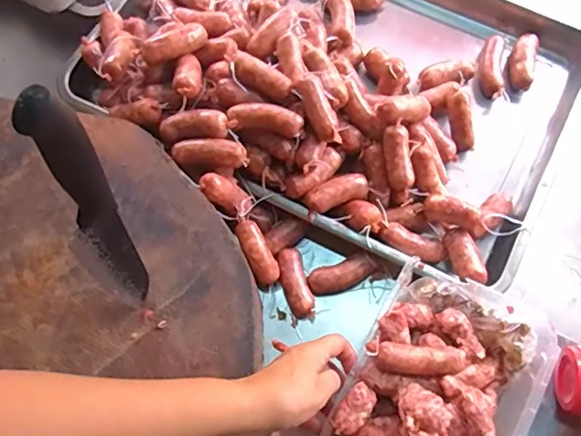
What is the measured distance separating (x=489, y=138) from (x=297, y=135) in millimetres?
256

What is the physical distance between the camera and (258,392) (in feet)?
1.372

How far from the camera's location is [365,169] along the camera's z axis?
615 mm

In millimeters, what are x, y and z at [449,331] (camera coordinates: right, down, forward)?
(156, 111, 522)

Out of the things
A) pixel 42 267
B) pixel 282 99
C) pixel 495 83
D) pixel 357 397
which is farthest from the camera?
pixel 495 83

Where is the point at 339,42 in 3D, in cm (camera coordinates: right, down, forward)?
(6.3, -22.0, 68.5)

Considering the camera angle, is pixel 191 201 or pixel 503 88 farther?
pixel 503 88

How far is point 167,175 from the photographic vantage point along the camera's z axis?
1.883 feet

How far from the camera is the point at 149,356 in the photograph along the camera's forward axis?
1.662 feet

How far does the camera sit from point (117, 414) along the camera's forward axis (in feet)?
1.199

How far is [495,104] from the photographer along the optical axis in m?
0.684

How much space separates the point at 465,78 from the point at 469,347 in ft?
1.118

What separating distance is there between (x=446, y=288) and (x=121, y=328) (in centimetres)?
31.9

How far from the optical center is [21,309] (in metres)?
0.526

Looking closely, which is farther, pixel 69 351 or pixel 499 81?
pixel 499 81

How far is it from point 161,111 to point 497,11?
1.536 ft

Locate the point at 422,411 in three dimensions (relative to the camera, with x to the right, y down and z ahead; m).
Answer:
(0.113, 0.166, 0.456)

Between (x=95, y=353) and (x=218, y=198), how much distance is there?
0.193 meters

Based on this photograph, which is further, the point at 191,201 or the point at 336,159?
the point at 336,159

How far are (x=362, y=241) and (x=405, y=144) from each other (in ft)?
0.386

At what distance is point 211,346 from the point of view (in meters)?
0.508

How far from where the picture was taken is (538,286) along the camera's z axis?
1.924 feet

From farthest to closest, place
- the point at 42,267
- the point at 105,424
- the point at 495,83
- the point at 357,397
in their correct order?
the point at 495,83
the point at 42,267
the point at 357,397
the point at 105,424
